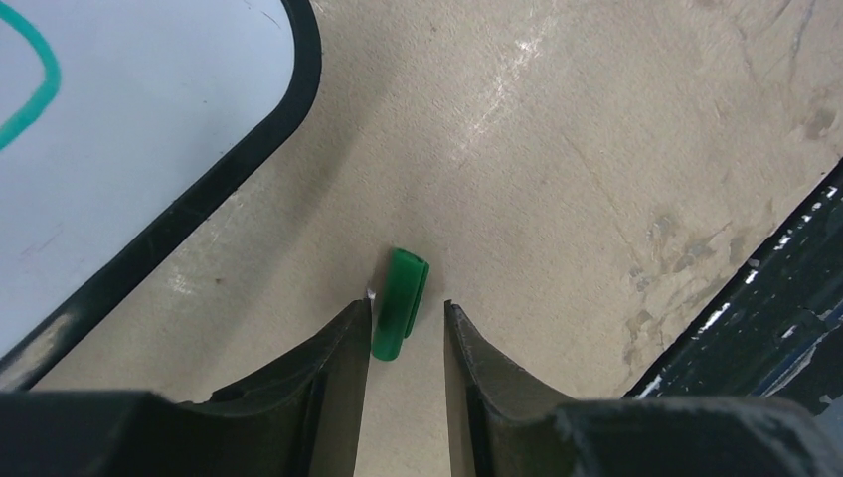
<question>Straight-line distance, the whiteboard near (153,77) to the green marker near (402,292) (centimeters)? Round it.</question>
<answer>They're about 10 centimeters apart.</answer>
